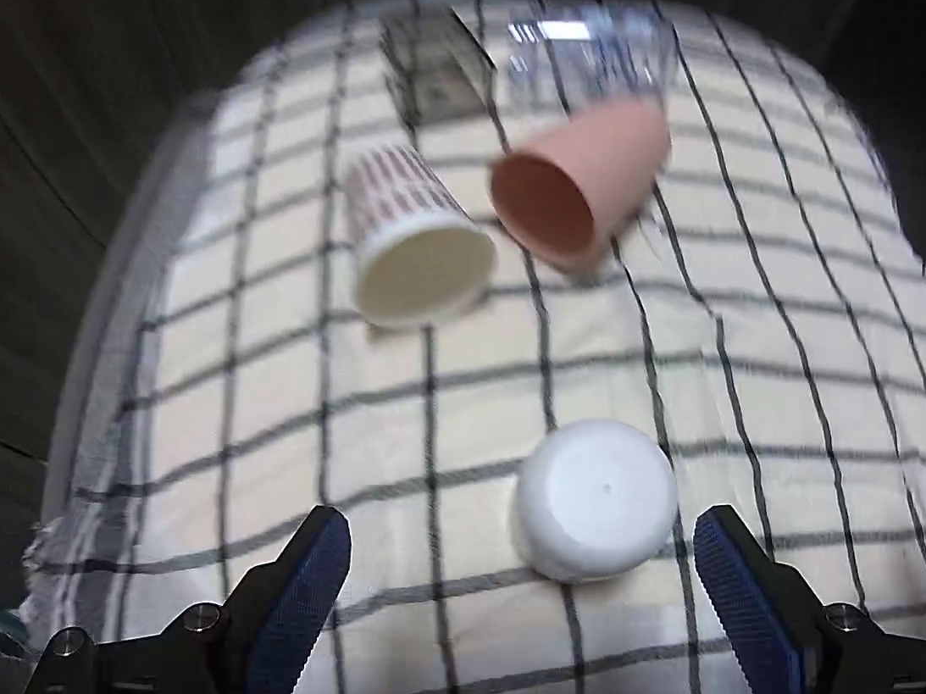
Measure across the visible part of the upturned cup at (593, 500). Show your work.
True size ≈ 6.2 cm
Edges: (582, 420), (604, 580)
Size in pixels = √((604 − 582)² + (580 − 420)²) = 162 px
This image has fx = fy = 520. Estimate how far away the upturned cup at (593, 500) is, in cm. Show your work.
Depth = focal length × true size / size in pixels = 520 × 6.2 / 162 = 19.9 cm
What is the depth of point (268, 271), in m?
0.288
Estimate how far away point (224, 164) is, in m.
0.323
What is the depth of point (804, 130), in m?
0.384
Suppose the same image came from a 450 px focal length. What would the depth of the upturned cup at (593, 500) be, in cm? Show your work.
Depth = focal length × true size / size in pixels = 450 × 6.2 / 162 = 17.2 cm
